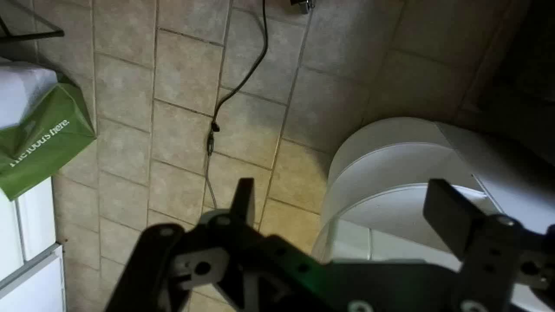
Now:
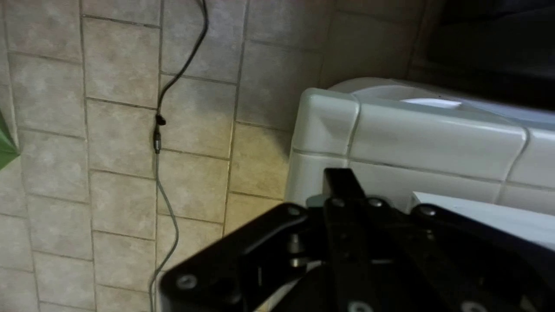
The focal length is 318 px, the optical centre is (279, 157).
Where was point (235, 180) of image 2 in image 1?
[275, 188]
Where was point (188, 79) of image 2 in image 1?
[243, 95]
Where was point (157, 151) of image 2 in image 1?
[209, 153]
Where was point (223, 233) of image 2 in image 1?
[258, 231]
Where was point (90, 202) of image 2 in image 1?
[149, 185]
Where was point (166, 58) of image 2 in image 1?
[226, 74]
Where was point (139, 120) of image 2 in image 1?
[197, 124]
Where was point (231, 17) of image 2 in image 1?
[289, 44]
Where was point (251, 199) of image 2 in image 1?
[287, 207]
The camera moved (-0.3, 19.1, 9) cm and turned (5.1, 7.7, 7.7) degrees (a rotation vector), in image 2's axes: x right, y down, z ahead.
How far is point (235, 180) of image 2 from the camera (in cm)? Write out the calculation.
Same point in image 1: (275, 188)
Lens distortion: small
Without the rotation = (275, 188) rotated by (-5.1, -7.7, -7.7) degrees = (238, 220)
Parallax in y = 220 - 180 = 40 px
Pixels from centre = 220 - 157 = 63 px
Depth = (focal length * move down - pixels from centre * move ahead) / parallax = (318 * 19.1 - 63 * 9) / 40 = (6073.8 - 567) / 40 = 5506.8 / 40 = 137.7 cm
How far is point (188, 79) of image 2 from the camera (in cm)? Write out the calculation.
Same point in image 1: (243, 95)
Lens distortion: small
Without the rotation = (243, 95) rotated by (-5.1, -7.7, -7.7) degrees = (193, 131)
Parallax in y = 131 - 79 = 52 px
Pixels from centre = 131 - 157 = -26 px
Depth = (focal length * move down - pixels from centre * move ahead) / parallax = (318 * 19.1 - (-26) * 9) / 52 = (6073.8 - (-234)) / 52 = 6307.8 / 52 = 121.3 cm
